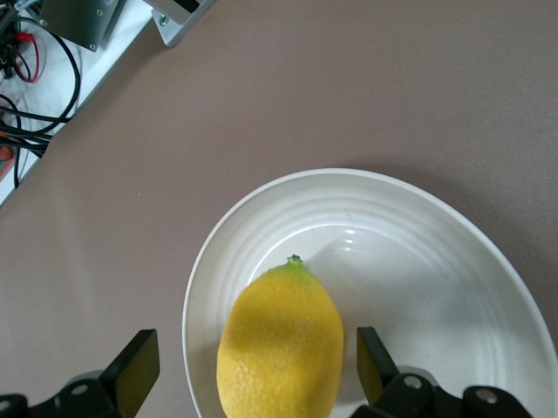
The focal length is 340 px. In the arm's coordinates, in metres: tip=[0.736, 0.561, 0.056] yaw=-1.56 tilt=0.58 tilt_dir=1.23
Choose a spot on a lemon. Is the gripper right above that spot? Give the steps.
Lemon: pixel (280, 356)
Where the gripper would land: (258, 333)
Offset right in the picture: about 0.017 m
Offset up in the picture: about -0.005 m
Picture right, in the arm's axes = (cos(yaw), sin(yaw)) = (cos(-1.56), sin(-1.56)) = (0.011, -1.000)
Picture up, in the arm's axes = (-sin(yaw), cos(yaw)) = (1.000, 0.011)
Move = offset right * picture right + offset up * picture up = 0.017 * (0.011, -1.000) + (-0.005) * (1.000, 0.011) = (-0.005, -0.017) m
Target = tip + move = (0.736, 0.561) + (-0.005, -0.017) = (0.731, 0.544) m
Distance to move = sqrt((-0.005)^2 + (-0.017)^2) = 0.018 m
Lined up (within 0.02 m)? 0.018 < 0.02, so yes
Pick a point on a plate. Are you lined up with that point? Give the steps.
Plate: pixel (405, 267)
Where the gripper would land: (258, 333)
Offset right in the picture: about 0.060 m
Offset up in the picture: about 0.030 m
Picture right, in the arm's axes = (cos(yaw), sin(yaw)) = (cos(-1.56), sin(-1.56)) = (0.011, -1.000)
Picture up, in the arm's axes = (-sin(yaw), cos(yaw)) = (1.000, 0.011)
Move = offset right * picture right + offset up * picture up = 0.060 * (0.011, -1.000) + 0.030 * (1.000, 0.011) = (0.031, -0.060) m
Target = tip + move = (0.736, 0.561) + (0.031, -0.060) = (0.767, 0.501) m
Distance to move = sqrt(0.031^2 + (-0.060)^2) = 0.068 m
Lined up (within 0.02 m)? 0.068 >= 0.02, so no
